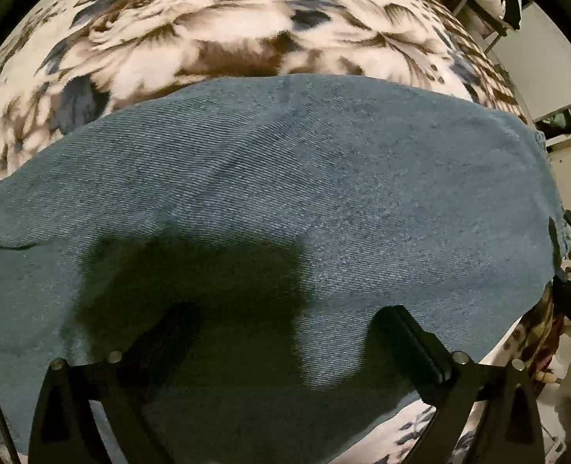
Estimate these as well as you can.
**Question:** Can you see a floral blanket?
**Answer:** yes

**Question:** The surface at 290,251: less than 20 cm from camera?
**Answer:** yes

